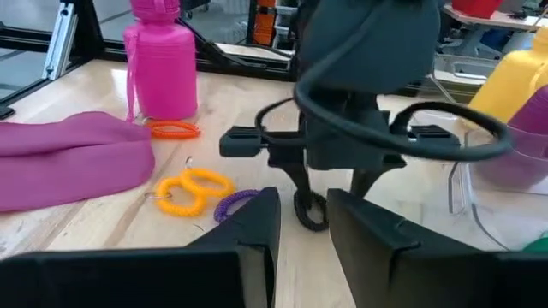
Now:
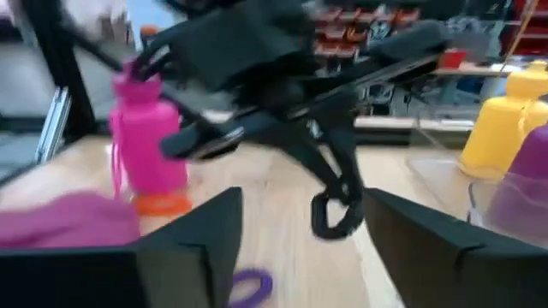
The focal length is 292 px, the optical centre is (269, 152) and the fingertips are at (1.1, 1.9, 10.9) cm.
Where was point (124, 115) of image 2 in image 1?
[141, 35]
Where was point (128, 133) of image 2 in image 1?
[144, 56]
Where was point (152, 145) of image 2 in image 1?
[167, 70]
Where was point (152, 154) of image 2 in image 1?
[167, 80]
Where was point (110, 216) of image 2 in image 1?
[125, 136]
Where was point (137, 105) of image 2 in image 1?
[154, 26]
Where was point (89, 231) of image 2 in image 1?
[105, 148]
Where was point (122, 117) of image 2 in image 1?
[139, 37]
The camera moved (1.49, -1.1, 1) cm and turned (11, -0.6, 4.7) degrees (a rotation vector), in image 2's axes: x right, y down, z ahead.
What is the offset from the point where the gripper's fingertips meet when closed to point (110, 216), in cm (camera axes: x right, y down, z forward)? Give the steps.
In image 1: (125, 136)
Lens distortion: small
With the camera's turn undone = (125, 136) rotated by (-11, 0.6, -4.7) degrees = (129, 204)
Shift in x = 129 - 110 = 19 px
Pixels from centre = 129 - 269 = -140 px
Depth = (focal length × move right - pixels from centre × move ahead) / shift = (292 × 1.49 - (-140) × 1) / 19 = (435.08 - (-140)) / 19 = 575.08 / 19 = 30.3 cm
Right of the camera = (x - centre x) × depth / focal length = (110 - 269) × 30.3 / 292 = -16.5 cm
Down from the camera = (y - centre y) × depth / focal length = (216 - 152) × 30.3 / 292 = 6.6 cm
Offset = (right, down, depth) - fingertips = (-16.5, 6.6, 30.3) - (1.1, 1.9, 10.9) = (-17.6, 4.7, 19.4) cm
Would closing now pinch that exact spot? no
